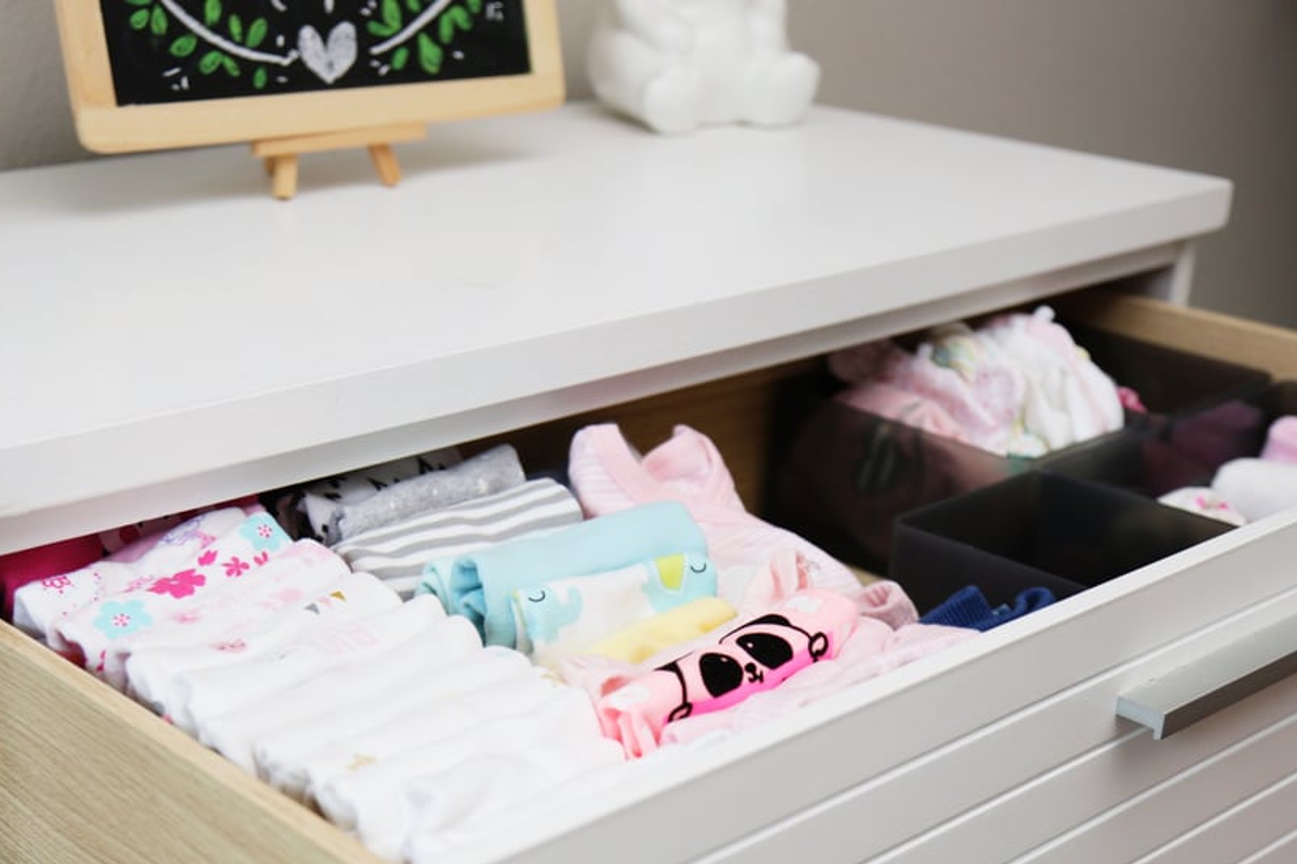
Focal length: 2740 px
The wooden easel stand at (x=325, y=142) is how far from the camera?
~1.6 metres
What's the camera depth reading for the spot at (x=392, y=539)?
~1.3 metres
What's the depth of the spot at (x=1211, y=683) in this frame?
~1.2 metres
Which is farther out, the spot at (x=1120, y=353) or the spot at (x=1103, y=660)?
The spot at (x=1120, y=353)
